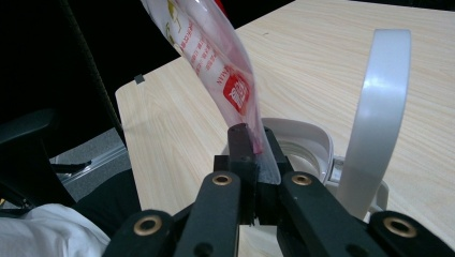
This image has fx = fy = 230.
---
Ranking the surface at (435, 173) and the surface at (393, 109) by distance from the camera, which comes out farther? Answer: The farther one is the surface at (435, 173).
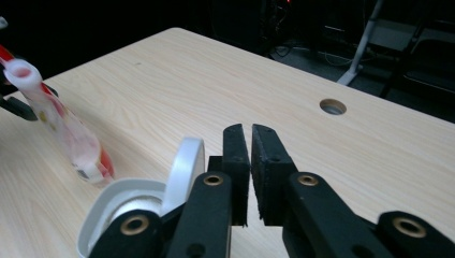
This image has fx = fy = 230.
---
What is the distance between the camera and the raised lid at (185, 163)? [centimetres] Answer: Depth: 13.3 centimeters.
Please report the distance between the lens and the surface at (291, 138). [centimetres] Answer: It's about 38.7 centimeters away.
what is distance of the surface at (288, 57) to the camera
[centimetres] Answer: Estimated at 178.9 centimeters.
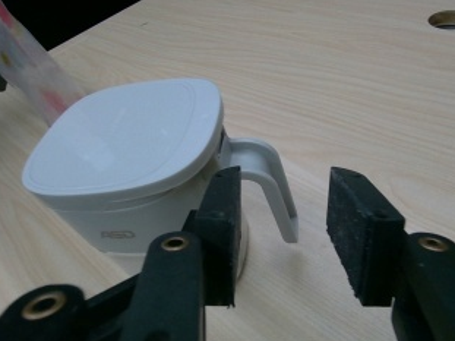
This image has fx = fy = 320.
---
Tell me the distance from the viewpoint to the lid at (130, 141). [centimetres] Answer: It's roughly 14.3 centimeters from the lens.
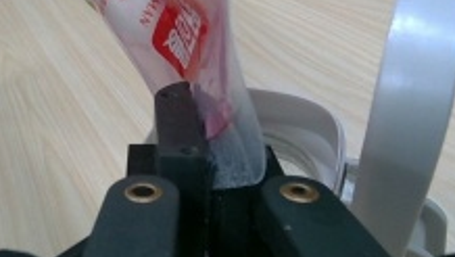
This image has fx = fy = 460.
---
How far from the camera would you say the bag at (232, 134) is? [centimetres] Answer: 9.0 centimeters.
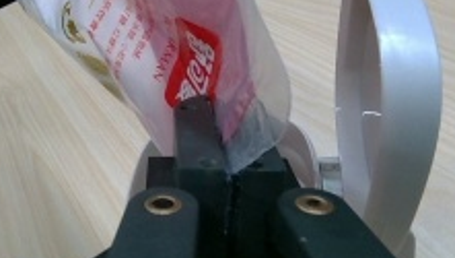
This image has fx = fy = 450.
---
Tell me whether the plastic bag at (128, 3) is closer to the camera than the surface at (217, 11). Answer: no
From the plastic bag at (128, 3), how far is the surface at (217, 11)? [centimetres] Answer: Just about 4.4 centimeters.
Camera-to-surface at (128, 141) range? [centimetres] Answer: It's roughly 34.8 centimeters from the lens.
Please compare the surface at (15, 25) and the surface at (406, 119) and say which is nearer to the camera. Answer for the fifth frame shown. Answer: The surface at (406, 119), by the look of it.
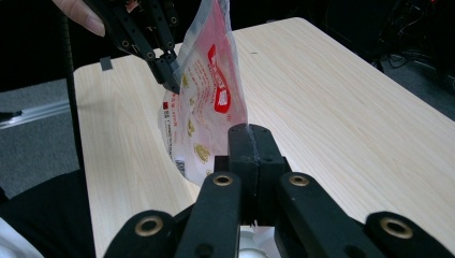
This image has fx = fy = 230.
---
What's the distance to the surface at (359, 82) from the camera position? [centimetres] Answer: Its depth is about 47.7 centimeters.
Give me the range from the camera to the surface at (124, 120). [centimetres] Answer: Close to 39.6 centimeters.
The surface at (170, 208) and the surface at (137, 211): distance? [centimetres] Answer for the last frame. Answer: 4.3 centimeters or so.
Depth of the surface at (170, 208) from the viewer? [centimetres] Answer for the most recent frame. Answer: Estimated at 30.4 centimeters.
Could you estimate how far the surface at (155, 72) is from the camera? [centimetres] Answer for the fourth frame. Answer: It's about 12.7 centimeters away.
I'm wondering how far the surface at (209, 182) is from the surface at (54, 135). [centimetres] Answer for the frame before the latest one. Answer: 32.2 centimeters
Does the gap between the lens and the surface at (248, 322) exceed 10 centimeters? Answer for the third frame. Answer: yes
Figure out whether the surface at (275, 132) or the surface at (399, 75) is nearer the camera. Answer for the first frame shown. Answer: It's the surface at (399, 75).
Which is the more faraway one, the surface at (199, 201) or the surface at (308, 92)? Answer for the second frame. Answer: Looks like the surface at (308, 92).
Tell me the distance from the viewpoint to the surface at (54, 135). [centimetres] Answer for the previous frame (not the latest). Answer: It's 36.7 centimeters away.
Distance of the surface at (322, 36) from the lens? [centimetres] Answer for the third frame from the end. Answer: The depth is 37.4 centimeters.
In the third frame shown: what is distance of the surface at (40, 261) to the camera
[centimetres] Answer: Somewhere near 26.1 centimeters.
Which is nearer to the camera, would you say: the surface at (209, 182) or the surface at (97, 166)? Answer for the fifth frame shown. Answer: The closer one is the surface at (209, 182).
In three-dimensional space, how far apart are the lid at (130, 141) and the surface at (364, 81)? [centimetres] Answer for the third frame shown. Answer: roughly 25.7 centimeters
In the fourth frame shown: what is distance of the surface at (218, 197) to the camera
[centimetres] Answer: About 8.3 centimeters from the camera.
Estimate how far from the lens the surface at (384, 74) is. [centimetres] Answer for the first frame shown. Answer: 7.4 centimeters or so.
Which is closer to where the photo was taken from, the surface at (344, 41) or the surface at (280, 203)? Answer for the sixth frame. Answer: Closer: the surface at (280, 203)
